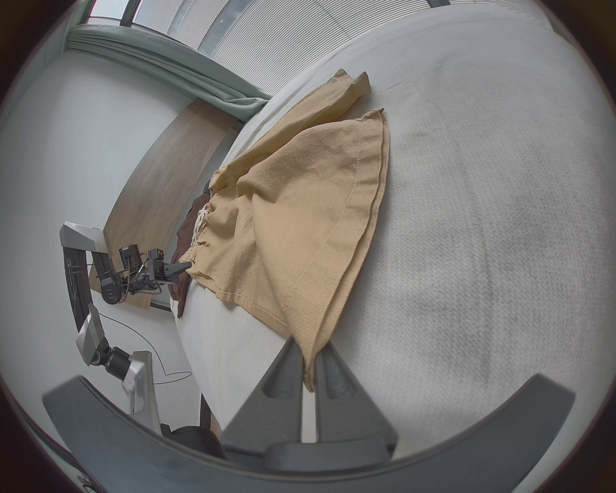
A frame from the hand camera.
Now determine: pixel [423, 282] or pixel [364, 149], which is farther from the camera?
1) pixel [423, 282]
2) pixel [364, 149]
2
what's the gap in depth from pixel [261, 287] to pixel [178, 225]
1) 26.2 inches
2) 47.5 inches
1
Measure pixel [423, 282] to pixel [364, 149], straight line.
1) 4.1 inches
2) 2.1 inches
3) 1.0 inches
1
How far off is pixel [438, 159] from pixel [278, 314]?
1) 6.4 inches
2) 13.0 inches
1
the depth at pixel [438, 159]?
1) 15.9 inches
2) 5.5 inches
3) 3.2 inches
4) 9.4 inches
3
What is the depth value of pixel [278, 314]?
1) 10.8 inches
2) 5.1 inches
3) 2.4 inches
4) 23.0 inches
2
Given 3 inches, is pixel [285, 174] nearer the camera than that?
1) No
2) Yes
1
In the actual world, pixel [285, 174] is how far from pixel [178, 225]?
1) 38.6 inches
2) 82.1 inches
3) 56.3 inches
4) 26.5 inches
1
